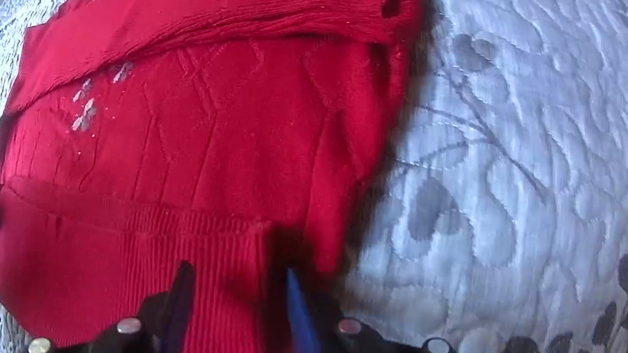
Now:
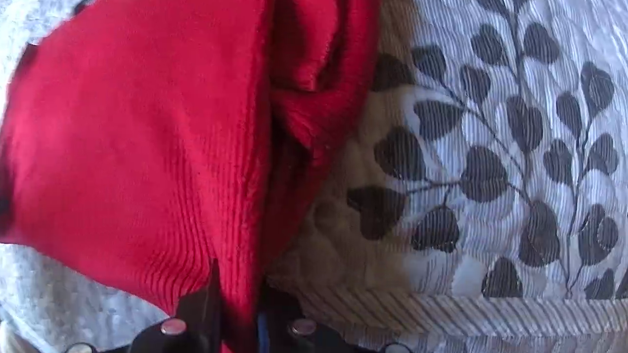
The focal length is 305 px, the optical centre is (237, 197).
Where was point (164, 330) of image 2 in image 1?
on the gripper
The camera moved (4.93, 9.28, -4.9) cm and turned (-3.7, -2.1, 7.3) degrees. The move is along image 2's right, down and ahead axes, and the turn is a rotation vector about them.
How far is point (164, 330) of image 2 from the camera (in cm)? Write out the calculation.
Same point in image 1: it moves with the camera, so can't triangulate
Depth ≈ 7.0 cm
